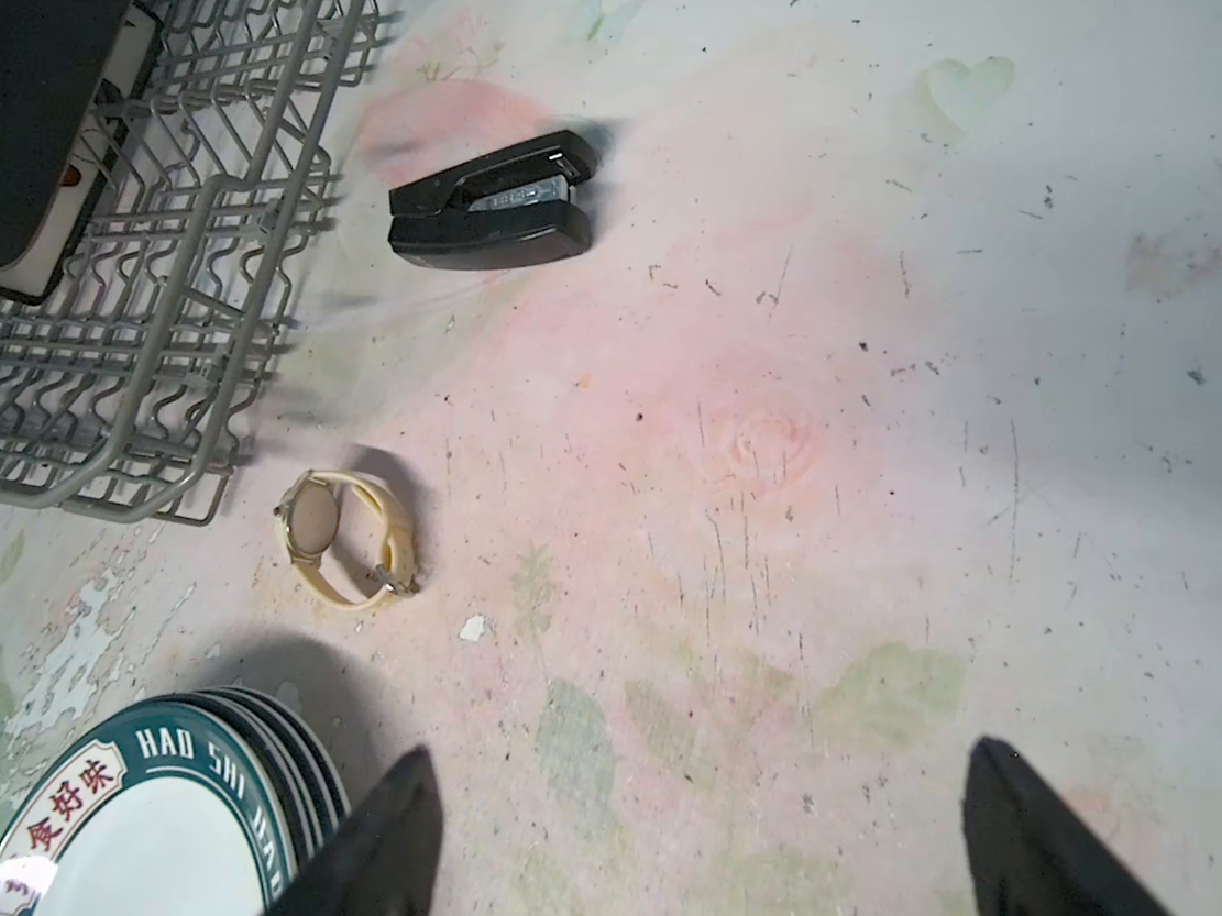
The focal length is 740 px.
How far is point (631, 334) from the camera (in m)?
0.33
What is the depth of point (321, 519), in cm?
34.1
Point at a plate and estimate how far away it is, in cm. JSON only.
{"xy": [142, 862], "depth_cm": 31.4}
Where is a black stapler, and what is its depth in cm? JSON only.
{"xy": [480, 216], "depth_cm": 34.2}
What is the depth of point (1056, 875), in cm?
7.0
